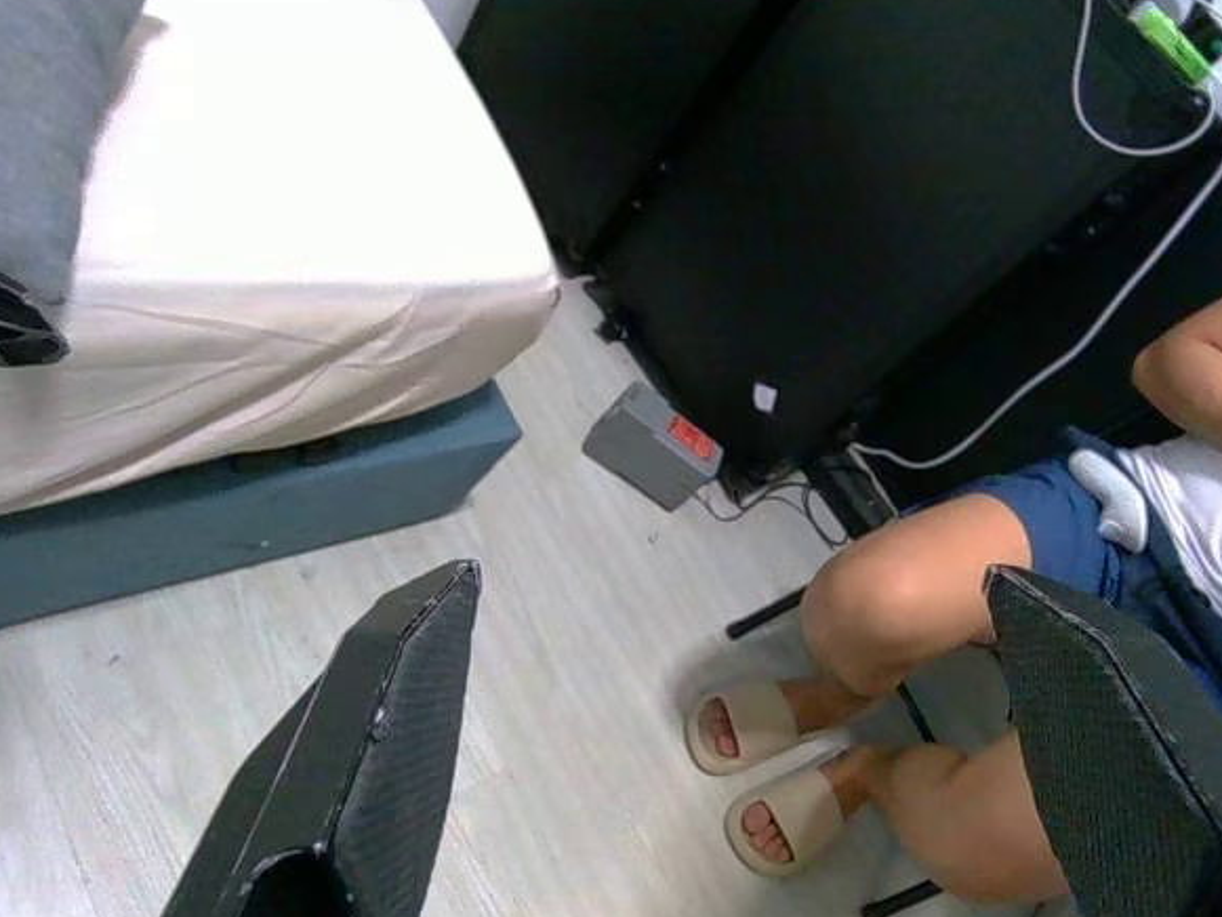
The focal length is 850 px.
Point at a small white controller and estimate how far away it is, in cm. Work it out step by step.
Position in the image: (1124, 522)
Edge pixels: (1091, 451), (1139, 551)
Size in pixels = √((1139 − 1091)² + (551 − 451)²) = 111 px
Real size ≈ 11.7 cm
Depth = focal length × real size / size in pixels = 850 × 11.7 / 111 = 89.6 cm
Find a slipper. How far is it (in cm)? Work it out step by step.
Position in the image: (756, 705)
Edge pixels: (689, 744), (789, 711)
Size in pixels = √((789 − 689)² + (744 − 711)²) = 105 px
Real size ≈ 13.7 cm
Depth = focal length × real size / size in pixels = 850 × 13.7 / 105 = 110.9 cm
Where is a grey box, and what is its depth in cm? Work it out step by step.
Position in the image: (644, 438)
Edge pixels: (608, 412), (698, 488)
Size in pixels = √((698 − 608)² + (488 − 412)²) = 118 px
Real size ≈ 17.1 cm
Depth = focal length × real size / size in pixels = 850 × 17.1 / 118 = 123.2 cm
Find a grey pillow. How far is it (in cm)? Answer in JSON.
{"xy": [59, 36], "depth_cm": 45.1}
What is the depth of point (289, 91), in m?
0.65
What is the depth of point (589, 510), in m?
1.21
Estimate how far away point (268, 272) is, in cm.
55.1
